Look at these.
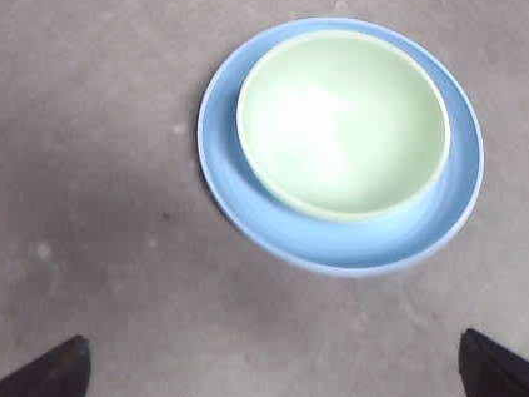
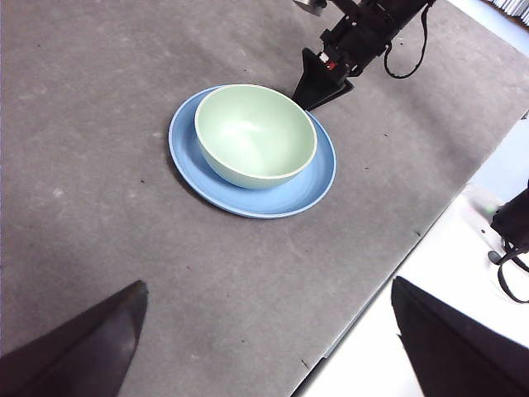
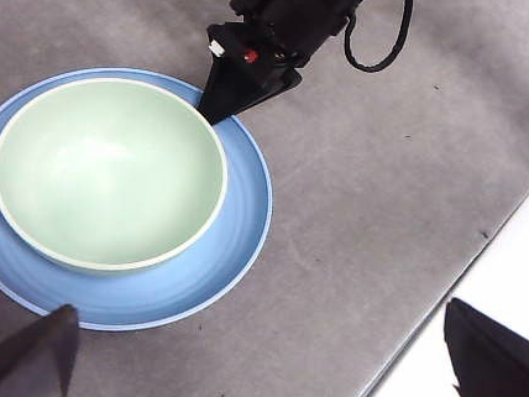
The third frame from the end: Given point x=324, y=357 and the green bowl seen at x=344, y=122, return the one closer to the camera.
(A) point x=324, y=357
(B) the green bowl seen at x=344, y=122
(A) point x=324, y=357
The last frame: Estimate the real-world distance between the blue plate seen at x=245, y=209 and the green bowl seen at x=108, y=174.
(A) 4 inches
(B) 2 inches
(A) 4 inches
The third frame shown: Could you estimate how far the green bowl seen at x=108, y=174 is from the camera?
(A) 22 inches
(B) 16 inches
(B) 16 inches
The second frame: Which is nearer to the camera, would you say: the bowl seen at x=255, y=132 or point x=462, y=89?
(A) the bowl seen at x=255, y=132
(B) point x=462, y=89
(A) the bowl seen at x=255, y=132
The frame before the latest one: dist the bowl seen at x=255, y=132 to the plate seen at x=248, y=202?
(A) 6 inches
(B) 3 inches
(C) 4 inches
(C) 4 inches
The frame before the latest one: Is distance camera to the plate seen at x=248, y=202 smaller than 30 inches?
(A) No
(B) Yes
(B) Yes
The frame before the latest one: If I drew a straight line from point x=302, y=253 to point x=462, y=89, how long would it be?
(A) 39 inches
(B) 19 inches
(B) 19 inches
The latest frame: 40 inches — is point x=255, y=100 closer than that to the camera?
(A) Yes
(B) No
(A) Yes
